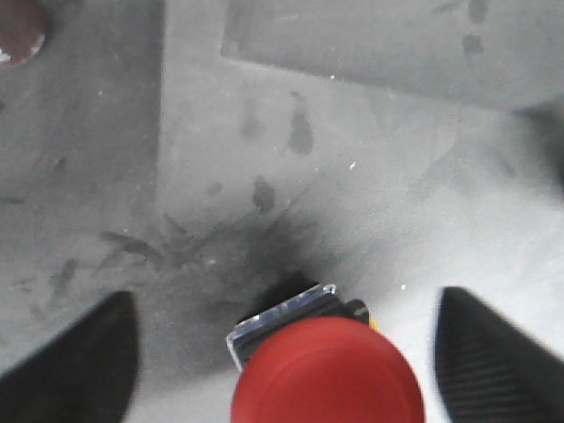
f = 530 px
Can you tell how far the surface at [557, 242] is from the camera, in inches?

7.3

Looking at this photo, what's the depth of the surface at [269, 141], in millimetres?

181

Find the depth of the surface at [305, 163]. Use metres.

0.182

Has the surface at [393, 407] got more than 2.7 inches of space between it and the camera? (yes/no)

Yes

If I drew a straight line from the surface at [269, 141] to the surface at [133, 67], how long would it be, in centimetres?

5.2

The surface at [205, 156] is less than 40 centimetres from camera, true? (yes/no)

Yes

